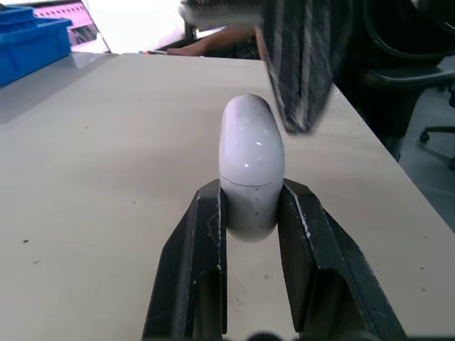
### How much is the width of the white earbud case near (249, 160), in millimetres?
19 millimeters

